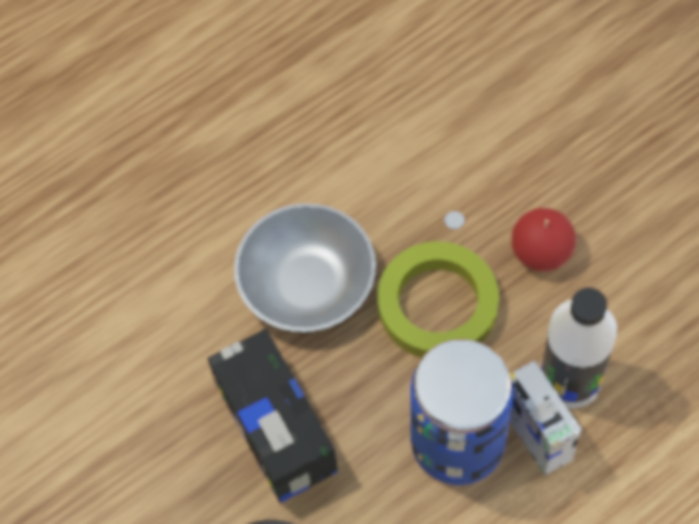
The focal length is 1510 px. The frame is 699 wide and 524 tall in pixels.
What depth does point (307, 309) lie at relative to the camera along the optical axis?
1447 mm

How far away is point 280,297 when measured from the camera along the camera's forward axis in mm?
1453

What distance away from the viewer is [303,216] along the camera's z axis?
1.465m

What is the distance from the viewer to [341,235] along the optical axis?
1.463 m

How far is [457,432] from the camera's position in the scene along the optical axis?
1247 mm

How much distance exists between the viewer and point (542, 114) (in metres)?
1.534

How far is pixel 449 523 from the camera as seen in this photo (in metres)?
1.356

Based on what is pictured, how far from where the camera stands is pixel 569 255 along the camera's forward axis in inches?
56.19

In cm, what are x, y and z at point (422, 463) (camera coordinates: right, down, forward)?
(6.5, 18.0, 135.6)

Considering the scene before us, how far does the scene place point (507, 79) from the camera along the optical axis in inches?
61.17
